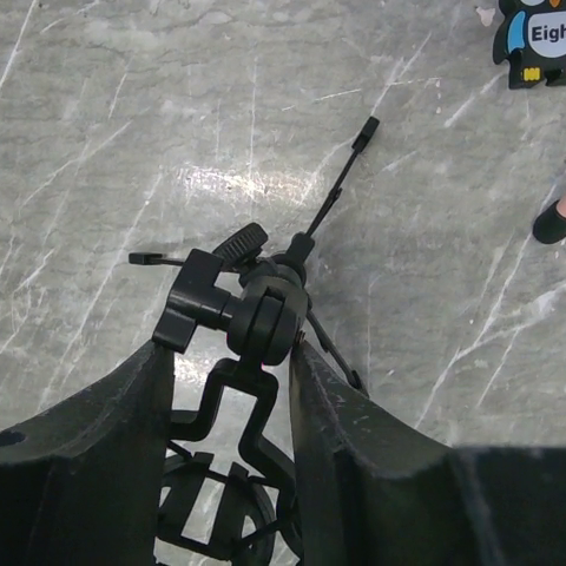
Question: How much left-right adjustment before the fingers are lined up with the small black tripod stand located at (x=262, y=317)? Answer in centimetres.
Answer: For the small black tripod stand located at (x=262, y=317): 0.8 cm to the right.

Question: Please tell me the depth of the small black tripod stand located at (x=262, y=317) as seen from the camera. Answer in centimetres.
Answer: Close to 13.1 cm.

